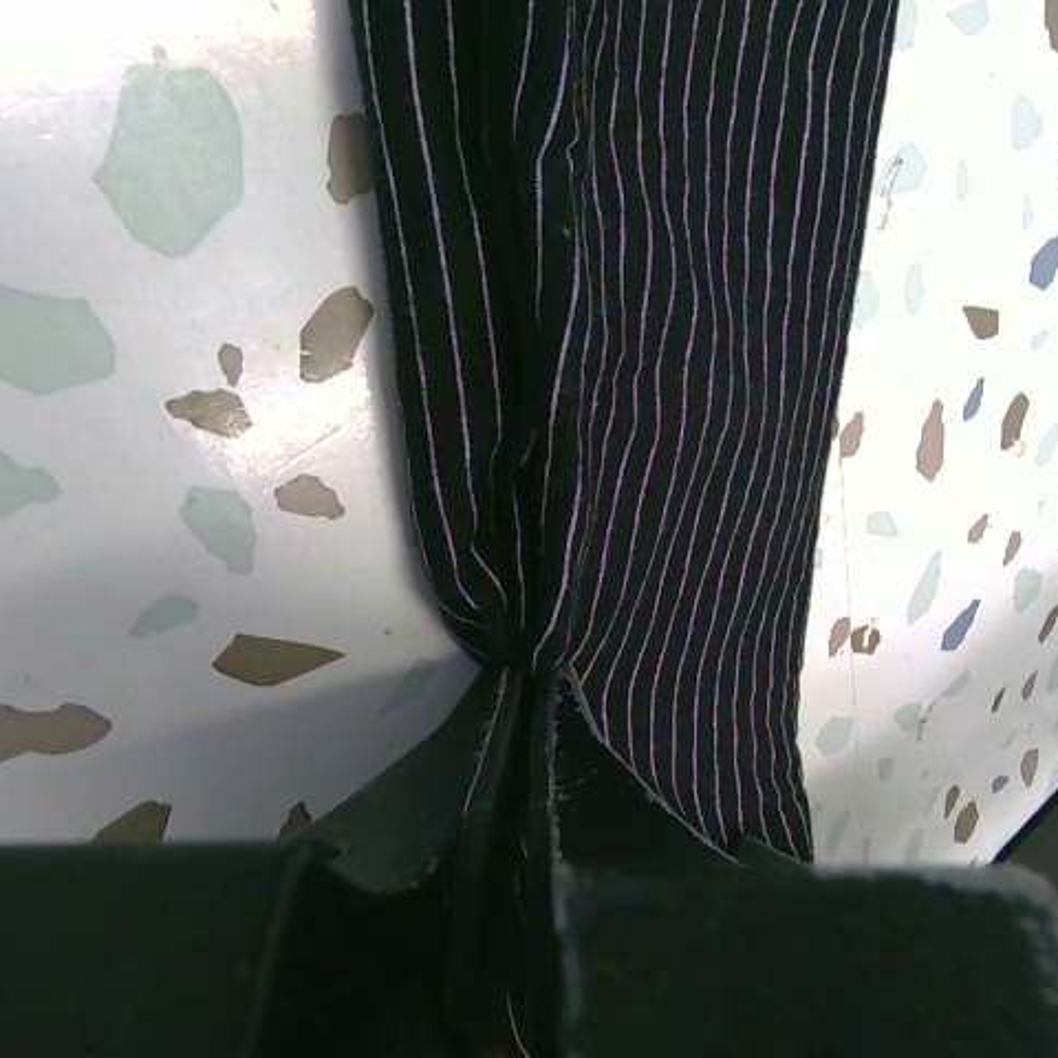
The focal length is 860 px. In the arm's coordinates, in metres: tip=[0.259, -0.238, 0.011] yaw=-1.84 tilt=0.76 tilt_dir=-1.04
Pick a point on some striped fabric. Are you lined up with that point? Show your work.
Striped fabric: at (622, 186)
Spot straight below the gripper: (512, 665)
Offset right in the image ≈ 0.019 m
Offset up in the image ≈ 0.080 m
Image right, in the arm's axes = (cos(yaw), sin(yaw)) = (cos(-1.84), sin(-1.84)) = (-0.266, -0.964)
Image up, in the arm's axes = (-sin(yaw), cos(yaw)) = (0.964, -0.266)
Move = offset right × image right + offset up × image up = 0.019 × (-0.266, -0.964) + 0.080 × (0.964, -0.266) = (0.072, -0.040) m
Target = tip + move = (0.259, -0.238) + (0.072, -0.040) = (0.331, -0.278) m
Distance to move = √(0.072² + (-0.040)²) = 0.082 m
Lined up (within 0.02 m)? 0.082 ≥ 0.02, so no
